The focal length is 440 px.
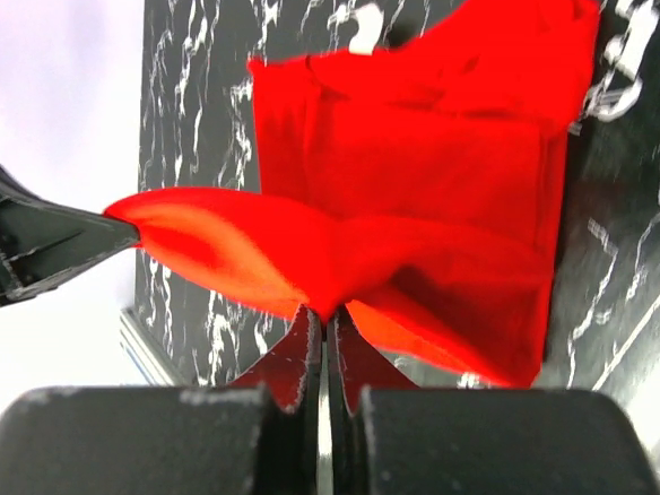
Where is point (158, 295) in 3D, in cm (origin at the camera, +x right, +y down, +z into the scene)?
(-25.4, 7.1, 65.4)

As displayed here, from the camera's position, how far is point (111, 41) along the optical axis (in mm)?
564

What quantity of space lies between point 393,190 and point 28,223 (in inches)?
9.57

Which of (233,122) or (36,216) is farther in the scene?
(233,122)

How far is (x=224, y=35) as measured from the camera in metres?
0.430

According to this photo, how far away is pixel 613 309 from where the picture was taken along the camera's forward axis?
0.761 ft

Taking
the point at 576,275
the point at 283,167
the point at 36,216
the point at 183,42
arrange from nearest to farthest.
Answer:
1. the point at 576,275
2. the point at 36,216
3. the point at 283,167
4. the point at 183,42

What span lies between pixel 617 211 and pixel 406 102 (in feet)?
0.463

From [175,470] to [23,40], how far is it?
2.099 ft

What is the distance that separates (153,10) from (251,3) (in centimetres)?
19.9

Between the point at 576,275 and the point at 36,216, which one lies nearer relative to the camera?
the point at 576,275

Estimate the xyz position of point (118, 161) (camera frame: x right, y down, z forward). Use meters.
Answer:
(-0.311, -0.127, 0.646)

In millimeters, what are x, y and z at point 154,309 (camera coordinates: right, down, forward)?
(-270, 95, 677)

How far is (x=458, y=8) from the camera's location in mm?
263

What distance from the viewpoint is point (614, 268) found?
228 mm

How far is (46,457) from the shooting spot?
3.1 centimetres

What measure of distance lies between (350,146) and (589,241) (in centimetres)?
17.0

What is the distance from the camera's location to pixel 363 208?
31.9 cm

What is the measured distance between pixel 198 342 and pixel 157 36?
38.5 centimetres

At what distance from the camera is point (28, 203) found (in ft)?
0.945

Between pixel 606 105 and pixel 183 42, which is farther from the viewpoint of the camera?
pixel 183 42

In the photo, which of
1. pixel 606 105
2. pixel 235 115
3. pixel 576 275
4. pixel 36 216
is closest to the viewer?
pixel 606 105

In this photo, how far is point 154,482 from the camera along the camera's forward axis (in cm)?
3.0
